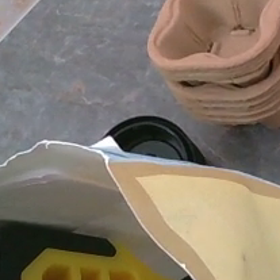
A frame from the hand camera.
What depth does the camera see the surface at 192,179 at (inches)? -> The camera is 4.4 inches from the surface at 192,179.
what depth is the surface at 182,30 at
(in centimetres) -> The camera is 42.2 centimetres from the surface at 182,30.
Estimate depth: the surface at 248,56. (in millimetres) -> That's 356 millimetres.
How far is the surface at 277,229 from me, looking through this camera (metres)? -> The surface at 277,229 sits about 0.122 metres away.
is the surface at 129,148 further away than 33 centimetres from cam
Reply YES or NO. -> YES
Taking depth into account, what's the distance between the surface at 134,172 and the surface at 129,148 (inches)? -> About 14.3 inches, straight-line.
